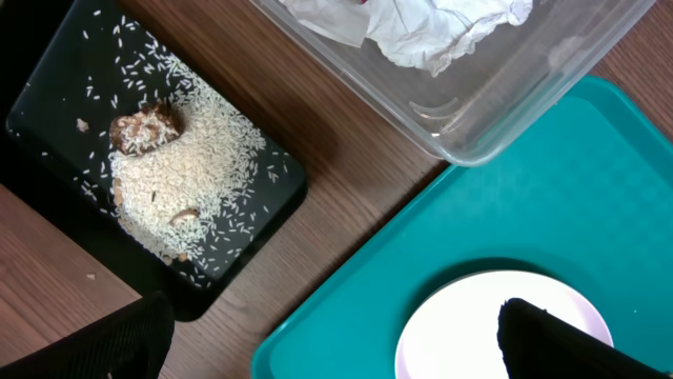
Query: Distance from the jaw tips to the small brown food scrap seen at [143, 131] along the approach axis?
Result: 0.206 metres
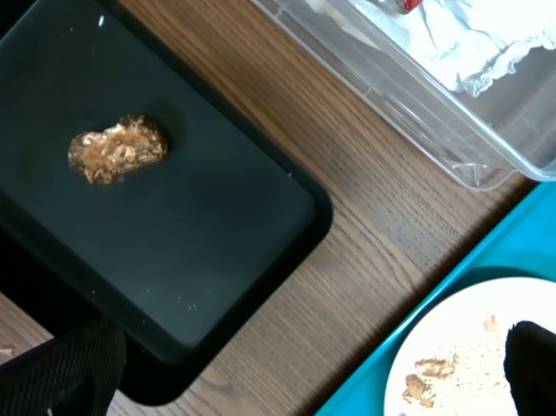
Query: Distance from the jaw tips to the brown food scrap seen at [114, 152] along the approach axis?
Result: 0.186 metres
